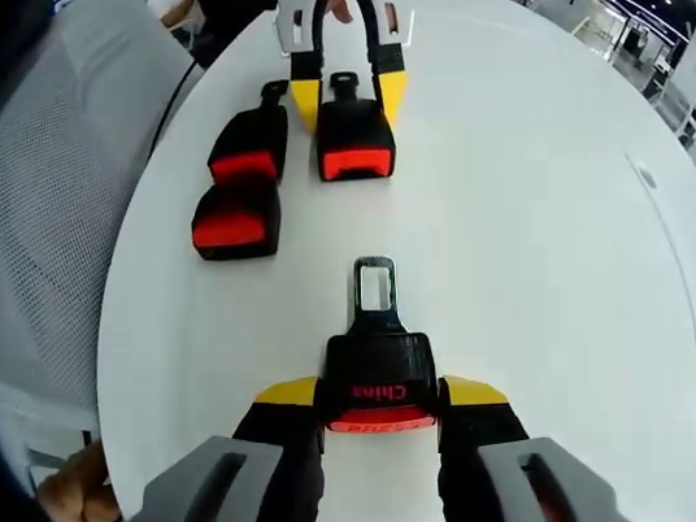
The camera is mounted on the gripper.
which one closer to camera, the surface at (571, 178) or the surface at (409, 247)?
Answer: the surface at (409, 247)
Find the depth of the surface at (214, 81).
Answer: 27.2cm
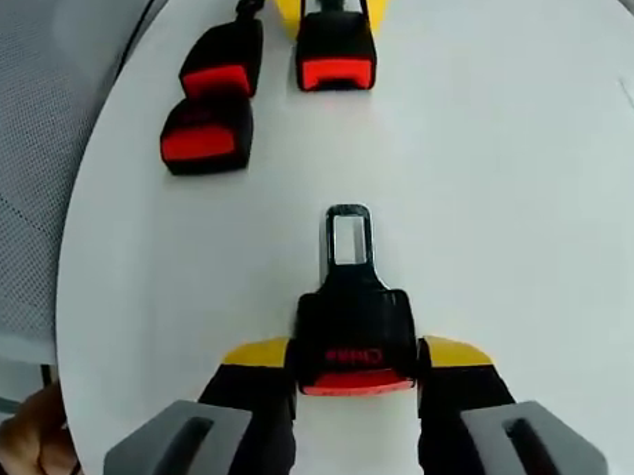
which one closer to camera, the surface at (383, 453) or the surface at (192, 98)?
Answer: the surface at (383, 453)
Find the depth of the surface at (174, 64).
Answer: 19.7cm
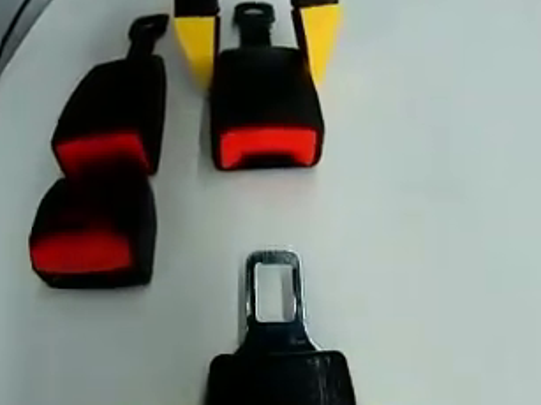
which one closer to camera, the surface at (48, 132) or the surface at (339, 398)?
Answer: the surface at (339, 398)
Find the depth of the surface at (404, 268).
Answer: 15.4cm
